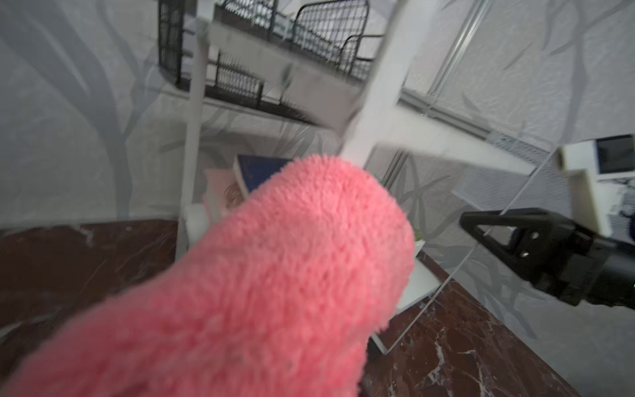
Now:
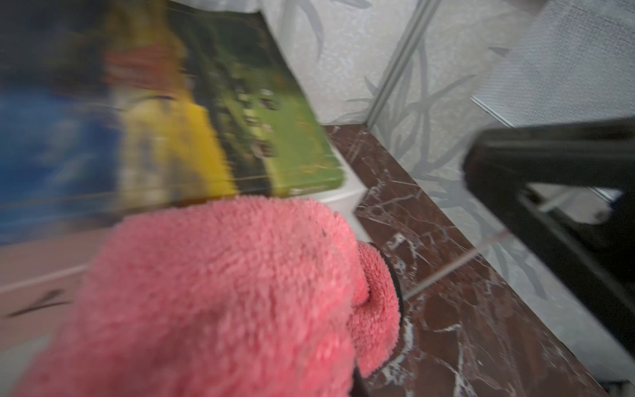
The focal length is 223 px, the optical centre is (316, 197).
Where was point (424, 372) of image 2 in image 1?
[456, 379]
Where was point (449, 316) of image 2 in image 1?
[465, 344]
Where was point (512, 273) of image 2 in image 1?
[506, 318]
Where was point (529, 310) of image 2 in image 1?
[524, 344]
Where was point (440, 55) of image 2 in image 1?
[424, 163]
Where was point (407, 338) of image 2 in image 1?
[439, 356]
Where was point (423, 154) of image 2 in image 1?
[422, 227]
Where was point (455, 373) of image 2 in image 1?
[479, 383]
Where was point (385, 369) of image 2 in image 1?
[430, 374]
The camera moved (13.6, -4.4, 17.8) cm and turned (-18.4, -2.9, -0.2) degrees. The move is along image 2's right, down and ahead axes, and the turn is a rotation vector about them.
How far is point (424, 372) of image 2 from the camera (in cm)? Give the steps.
Same point in image 1: (456, 379)
Lens distortion: small, but non-square pixels can throw off triangulation
Depth by eye ≈ 29.0 cm
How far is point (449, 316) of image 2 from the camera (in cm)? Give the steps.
Same point in image 1: (465, 344)
Lens distortion: small, but non-square pixels can throw off triangulation
Depth by eye ≈ 35.4 cm
